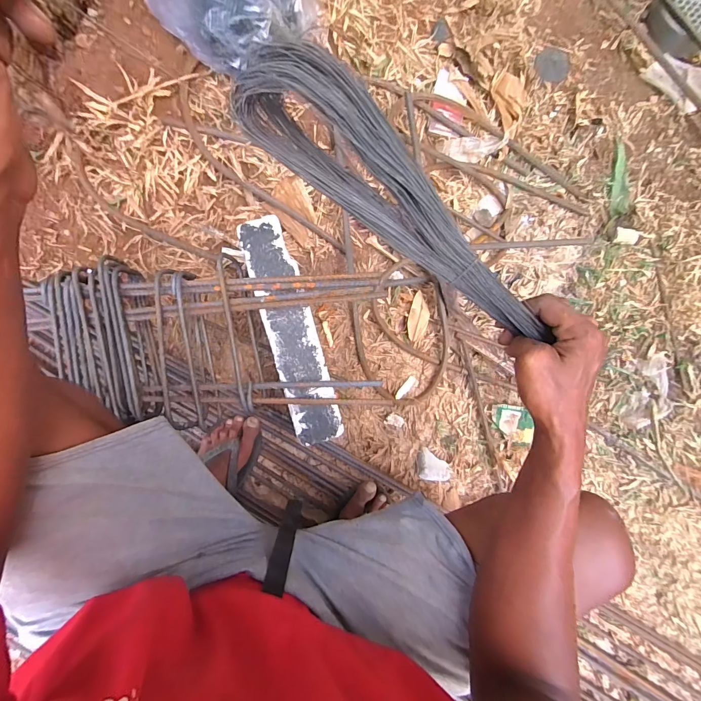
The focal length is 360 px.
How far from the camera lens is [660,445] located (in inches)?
29.98

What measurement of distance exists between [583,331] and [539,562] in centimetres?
21.7

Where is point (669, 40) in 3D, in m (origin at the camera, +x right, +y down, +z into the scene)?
(0.766, -0.744, 0.876)

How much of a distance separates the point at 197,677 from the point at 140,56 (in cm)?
88.0

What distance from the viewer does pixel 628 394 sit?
2.544 ft

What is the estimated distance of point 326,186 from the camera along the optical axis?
0.896 ft

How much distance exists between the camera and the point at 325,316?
0.77 m

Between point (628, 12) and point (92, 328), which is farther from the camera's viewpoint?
point (628, 12)

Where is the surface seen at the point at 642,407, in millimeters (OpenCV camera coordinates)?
(617, 120, 771)

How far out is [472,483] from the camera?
0.82 m

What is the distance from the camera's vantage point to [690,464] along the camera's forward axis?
0.76 metres

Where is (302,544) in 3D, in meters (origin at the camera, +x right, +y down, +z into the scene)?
(-0.067, 0.268, 0.504)

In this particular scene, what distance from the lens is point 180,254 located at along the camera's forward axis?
74.6 centimetres

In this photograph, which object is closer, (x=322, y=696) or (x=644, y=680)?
(x=322, y=696)

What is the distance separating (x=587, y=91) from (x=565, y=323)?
872 millimetres

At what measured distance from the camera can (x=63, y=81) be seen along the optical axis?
653 mm

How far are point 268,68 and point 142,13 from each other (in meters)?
0.67

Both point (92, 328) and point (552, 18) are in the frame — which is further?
point (552, 18)

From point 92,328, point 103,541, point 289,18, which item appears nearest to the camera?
point 103,541

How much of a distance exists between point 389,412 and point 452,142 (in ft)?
2.01

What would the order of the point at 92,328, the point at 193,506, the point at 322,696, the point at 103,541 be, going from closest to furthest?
the point at 322,696
the point at 103,541
the point at 193,506
the point at 92,328

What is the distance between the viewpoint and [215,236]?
74.6 cm

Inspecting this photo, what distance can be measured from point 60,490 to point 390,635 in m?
0.38
